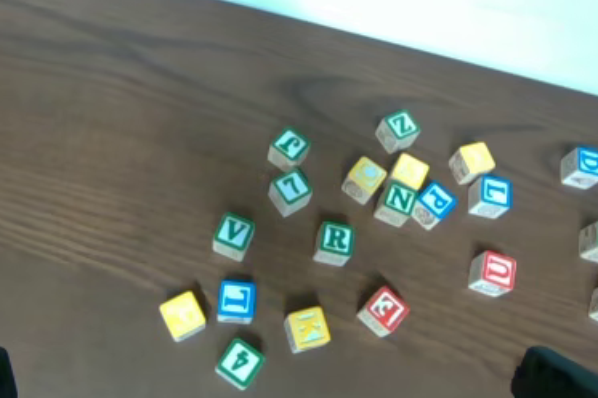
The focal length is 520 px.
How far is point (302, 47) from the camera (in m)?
0.604
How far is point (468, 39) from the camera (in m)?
0.591
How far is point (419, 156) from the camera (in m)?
0.557
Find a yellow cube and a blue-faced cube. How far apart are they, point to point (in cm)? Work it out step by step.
Yellow cube: at (180, 310), depth ~ 43.9 cm
Blue-faced cube: at (582, 167), depth ~ 53.4 cm
Difference across the image ~ 41.9 cm
Depth difference = 53.4 - 43.9 = 9.5 cm
Straight-line distance = sqrt(difference across the image**2 + depth difference**2) = sqrt(41.9**2 + 9.5**2) = 43.0 cm
